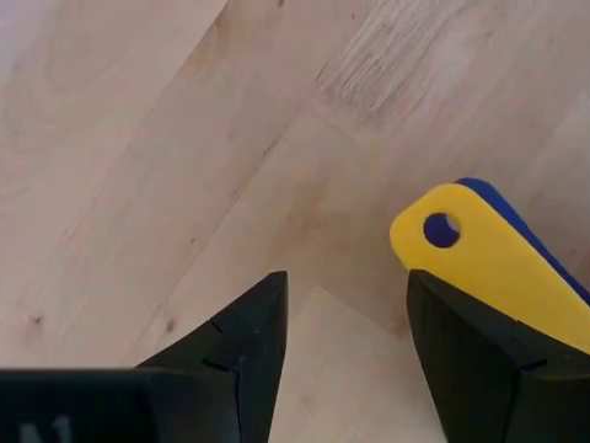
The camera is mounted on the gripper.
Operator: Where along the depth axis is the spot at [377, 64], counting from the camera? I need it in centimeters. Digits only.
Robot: 15.9
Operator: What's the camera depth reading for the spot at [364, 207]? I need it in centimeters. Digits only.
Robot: 16.2
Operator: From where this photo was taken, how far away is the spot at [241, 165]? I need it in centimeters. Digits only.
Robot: 15.8
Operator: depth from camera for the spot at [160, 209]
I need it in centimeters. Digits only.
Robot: 15.7
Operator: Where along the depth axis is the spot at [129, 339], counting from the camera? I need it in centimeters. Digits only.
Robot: 15.9
